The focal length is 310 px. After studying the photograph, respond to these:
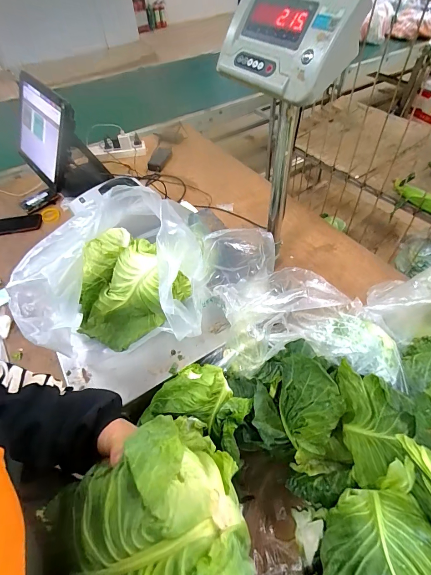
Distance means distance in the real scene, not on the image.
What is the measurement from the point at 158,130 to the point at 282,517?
1363 millimetres

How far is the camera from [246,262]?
53.2cm

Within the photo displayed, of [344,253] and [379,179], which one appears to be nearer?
[344,253]

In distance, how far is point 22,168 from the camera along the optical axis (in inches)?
48.27

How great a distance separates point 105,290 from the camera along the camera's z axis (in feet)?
2.104

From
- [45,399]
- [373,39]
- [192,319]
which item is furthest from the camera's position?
[373,39]

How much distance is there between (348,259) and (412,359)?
42.2 centimetres

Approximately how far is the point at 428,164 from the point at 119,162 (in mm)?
1304

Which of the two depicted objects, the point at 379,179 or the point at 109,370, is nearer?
the point at 109,370

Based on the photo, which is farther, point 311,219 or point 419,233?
point 419,233

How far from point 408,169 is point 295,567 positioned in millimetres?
1354

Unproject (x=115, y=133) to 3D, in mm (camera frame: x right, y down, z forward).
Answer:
(-401, -624, 1229)

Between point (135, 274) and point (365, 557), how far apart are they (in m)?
0.525

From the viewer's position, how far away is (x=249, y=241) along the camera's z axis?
52.5cm

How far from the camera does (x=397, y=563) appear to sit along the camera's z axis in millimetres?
376

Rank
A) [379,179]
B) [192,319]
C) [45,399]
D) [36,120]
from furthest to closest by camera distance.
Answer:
1. [379,179]
2. [36,120]
3. [192,319]
4. [45,399]

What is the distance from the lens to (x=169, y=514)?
27.4 cm

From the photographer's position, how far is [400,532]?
395 mm

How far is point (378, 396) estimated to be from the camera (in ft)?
1.539

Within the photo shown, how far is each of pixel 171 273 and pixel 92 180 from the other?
669 mm

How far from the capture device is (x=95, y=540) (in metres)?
0.280

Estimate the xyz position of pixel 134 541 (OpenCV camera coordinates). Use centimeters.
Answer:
(-6.5, 20.7, 26.9)

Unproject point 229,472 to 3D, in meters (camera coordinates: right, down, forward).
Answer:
(0.015, 0.189, 0.330)
